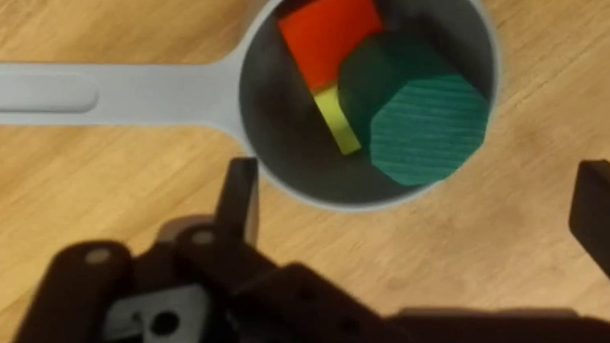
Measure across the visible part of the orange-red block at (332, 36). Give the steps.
Actual size ≈ 3.2 cm
Edges: (293, 57), (378, 13)
Size in pixels = √((378 - 293)² + (57 - 13)²) = 96 px
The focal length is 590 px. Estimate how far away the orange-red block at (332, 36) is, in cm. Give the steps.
Depth = focal length × actual size / size in pixels = 590 × 3.2 / 96 = 19.7 cm
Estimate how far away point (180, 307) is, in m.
0.11
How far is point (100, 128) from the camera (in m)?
0.23
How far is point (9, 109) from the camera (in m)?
0.17
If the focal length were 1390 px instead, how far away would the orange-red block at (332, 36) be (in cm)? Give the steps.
Depth = focal length × actual size / size in pixels = 1390 × 3.2 / 96 = 46.3 cm
